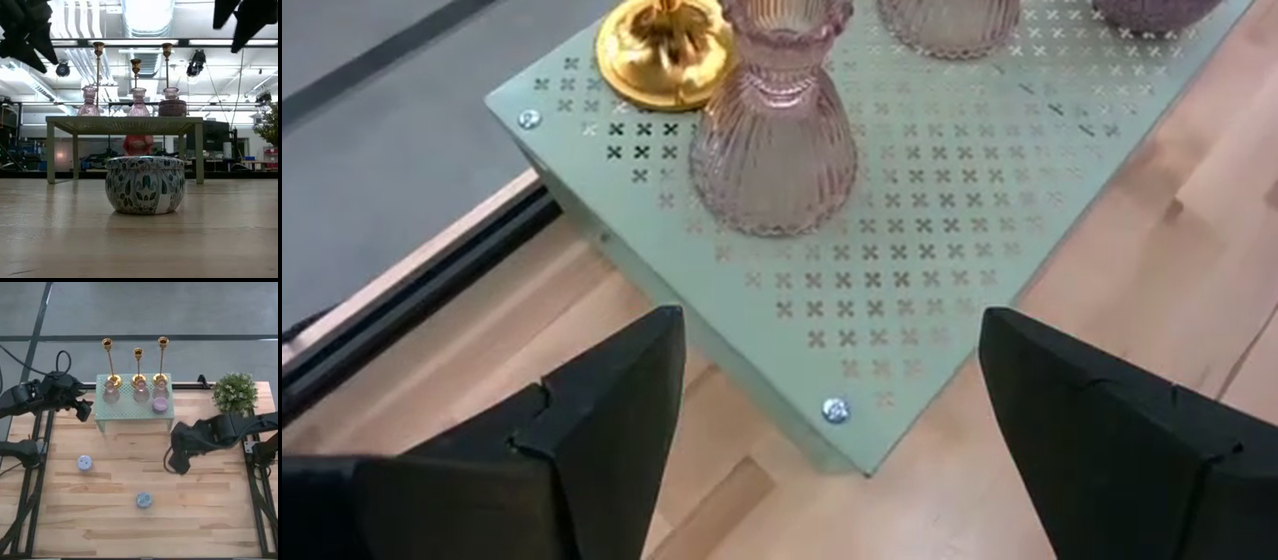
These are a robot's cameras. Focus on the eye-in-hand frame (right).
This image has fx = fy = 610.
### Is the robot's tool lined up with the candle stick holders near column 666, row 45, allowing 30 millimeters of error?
no

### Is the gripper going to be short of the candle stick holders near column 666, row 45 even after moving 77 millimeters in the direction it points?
yes

